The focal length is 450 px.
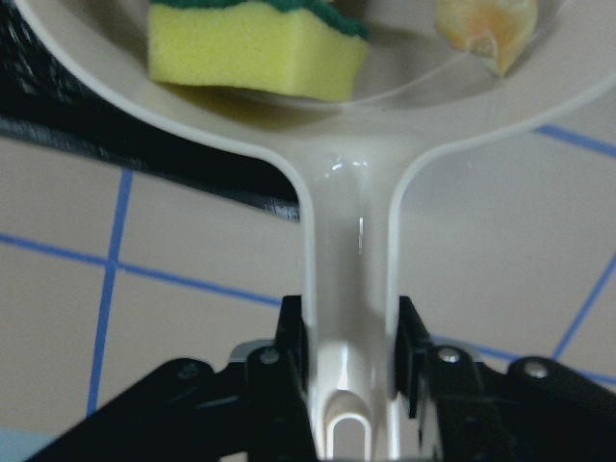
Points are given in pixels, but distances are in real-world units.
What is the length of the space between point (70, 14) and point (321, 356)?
0.141 metres

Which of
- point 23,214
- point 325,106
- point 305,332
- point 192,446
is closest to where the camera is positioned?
point 192,446

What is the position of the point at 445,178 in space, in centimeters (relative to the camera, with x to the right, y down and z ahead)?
(11.8, -4.6, 39.4)

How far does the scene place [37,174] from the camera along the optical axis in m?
0.379

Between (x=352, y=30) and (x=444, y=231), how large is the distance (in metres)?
0.269

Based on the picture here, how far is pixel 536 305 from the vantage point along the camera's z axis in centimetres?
43.4

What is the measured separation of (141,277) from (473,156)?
1.040 feet

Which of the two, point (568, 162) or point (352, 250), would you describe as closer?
point (352, 250)

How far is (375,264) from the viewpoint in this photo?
15.0 cm

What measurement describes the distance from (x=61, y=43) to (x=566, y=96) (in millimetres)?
156

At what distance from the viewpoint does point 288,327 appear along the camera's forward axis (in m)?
0.132

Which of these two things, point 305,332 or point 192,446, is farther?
point 305,332

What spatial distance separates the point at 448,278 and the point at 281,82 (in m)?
0.317

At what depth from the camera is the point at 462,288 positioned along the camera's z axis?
0.424 metres

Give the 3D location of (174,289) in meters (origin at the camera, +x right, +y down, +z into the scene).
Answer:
(-0.128, 0.055, 0.414)

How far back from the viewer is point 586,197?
0.405 m

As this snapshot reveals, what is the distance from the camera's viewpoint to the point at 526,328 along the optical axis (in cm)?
44.0

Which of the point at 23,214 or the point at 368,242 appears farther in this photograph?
the point at 23,214

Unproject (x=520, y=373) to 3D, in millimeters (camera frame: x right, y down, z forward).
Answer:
(47, 33, 101)

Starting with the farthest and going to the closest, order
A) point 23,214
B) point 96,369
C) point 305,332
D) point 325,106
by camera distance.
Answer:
point 96,369 > point 23,214 > point 325,106 > point 305,332

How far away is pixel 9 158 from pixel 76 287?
0.125m

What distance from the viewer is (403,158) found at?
0.149 metres

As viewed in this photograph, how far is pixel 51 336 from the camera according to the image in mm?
423
